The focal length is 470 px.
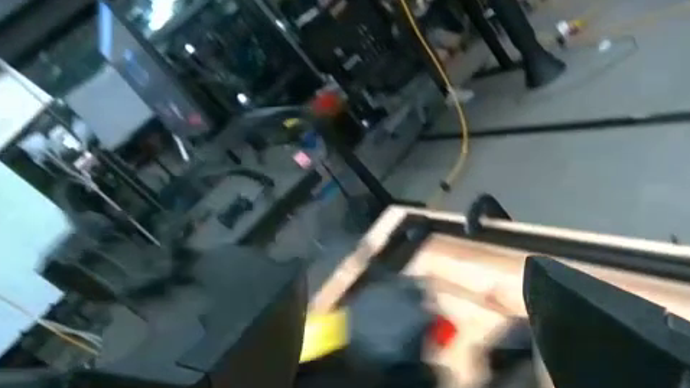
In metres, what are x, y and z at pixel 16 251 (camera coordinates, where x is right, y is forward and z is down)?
(-1.818, 2.707, 0.321)

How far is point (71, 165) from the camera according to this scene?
10.059 ft

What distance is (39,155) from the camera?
9.871 feet

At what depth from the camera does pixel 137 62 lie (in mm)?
1077

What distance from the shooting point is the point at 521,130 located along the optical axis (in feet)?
8.539

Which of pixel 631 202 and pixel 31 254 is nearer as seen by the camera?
pixel 631 202

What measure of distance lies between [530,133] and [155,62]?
2.074 meters

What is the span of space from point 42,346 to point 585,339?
133.30 inches

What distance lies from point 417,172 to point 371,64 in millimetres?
918

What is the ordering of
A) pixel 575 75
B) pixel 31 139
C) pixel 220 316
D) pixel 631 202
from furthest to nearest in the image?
pixel 31 139
pixel 575 75
pixel 631 202
pixel 220 316

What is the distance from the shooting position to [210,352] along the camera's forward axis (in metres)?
0.064

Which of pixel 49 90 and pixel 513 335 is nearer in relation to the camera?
pixel 513 335

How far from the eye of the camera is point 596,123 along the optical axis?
2166 mm

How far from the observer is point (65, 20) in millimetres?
3131

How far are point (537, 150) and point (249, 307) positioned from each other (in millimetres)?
2471

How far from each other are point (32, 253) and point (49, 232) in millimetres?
137

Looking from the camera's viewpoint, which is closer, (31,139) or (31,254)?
(31,254)

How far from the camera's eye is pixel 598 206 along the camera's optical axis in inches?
69.39

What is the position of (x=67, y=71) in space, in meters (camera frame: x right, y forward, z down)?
(-1.826, 3.194, -0.810)

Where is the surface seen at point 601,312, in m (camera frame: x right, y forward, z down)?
(0.042, 0.073, 0.019)

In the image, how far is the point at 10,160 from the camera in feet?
9.579

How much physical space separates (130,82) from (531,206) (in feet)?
5.365

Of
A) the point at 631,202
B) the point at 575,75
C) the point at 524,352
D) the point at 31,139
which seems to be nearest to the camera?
the point at 524,352
